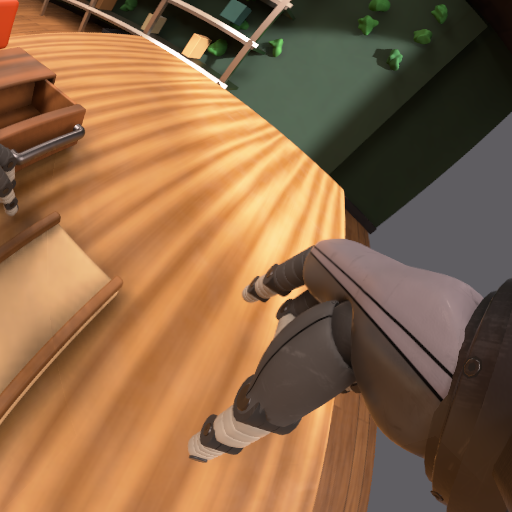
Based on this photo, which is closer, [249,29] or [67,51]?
[67,51]

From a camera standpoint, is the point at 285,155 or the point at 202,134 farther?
the point at 285,155

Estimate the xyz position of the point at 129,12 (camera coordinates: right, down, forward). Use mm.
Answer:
(-1610, -3100, 2095)

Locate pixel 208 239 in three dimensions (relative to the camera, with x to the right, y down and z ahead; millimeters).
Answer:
(-62, -22, 343)

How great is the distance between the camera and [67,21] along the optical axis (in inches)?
81.80

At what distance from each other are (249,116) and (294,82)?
6.951 ft

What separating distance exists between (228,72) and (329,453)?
2978mm

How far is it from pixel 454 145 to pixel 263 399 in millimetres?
3716

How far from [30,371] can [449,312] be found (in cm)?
21.9

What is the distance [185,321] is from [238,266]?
0.383ft

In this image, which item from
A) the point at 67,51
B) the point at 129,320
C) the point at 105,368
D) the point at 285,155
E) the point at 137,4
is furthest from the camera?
the point at 137,4

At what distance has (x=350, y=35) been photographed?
186.6 centimetres

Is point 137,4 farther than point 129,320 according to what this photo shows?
Yes

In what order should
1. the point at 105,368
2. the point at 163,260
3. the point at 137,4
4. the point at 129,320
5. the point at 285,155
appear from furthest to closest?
the point at 137,4 → the point at 285,155 → the point at 163,260 → the point at 129,320 → the point at 105,368

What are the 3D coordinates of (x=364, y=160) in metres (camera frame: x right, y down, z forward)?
(1.358, -1.195, 2.998)

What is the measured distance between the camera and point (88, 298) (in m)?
0.19

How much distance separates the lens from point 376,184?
3122 mm

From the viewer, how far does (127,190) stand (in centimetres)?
30.1

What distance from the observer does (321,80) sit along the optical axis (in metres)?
2.24

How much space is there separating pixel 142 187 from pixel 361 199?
3429 millimetres

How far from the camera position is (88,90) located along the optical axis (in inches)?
14.08

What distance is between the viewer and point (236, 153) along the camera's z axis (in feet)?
1.77

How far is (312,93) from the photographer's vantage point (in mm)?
2349
